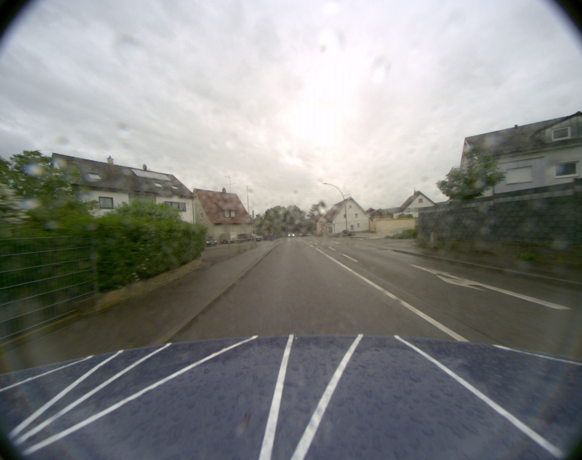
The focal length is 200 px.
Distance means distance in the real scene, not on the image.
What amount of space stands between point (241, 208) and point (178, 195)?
13571 millimetres

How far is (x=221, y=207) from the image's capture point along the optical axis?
117 ft

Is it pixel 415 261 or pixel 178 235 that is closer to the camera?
pixel 178 235

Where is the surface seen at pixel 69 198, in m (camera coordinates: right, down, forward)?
(-11.94, -1.83, 10.98)

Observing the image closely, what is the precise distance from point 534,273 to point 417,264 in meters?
3.59

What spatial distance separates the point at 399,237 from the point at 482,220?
702 inches

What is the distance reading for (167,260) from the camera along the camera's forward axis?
5.51 m

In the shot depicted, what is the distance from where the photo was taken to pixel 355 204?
182 ft

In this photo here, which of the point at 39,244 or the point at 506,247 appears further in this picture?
the point at 506,247

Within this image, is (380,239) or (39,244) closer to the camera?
(39,244)

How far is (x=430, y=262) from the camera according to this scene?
990 centimetres

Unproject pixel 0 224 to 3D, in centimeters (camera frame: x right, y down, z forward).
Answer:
(-498, -13, 349)

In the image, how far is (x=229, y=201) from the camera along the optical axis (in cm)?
3901

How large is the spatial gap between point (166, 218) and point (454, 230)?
1423cm

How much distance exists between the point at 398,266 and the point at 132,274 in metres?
9.47

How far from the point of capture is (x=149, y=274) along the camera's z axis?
4908 mm

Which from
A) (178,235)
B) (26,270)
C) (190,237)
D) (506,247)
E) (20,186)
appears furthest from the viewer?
(20,186)

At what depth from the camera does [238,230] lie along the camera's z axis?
3722 cm

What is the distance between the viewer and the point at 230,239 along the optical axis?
3234 centimetres

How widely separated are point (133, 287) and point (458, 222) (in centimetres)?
1398

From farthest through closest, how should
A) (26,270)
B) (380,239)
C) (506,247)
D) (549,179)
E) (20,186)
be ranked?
1. (380,239)
2. (549,179)
3. (20,186)
4. (506,247)
5. (26,270)

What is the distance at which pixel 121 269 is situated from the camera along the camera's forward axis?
4085 millimetres

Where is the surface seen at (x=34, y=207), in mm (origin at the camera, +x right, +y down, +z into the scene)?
(-5501, -525, 4370)
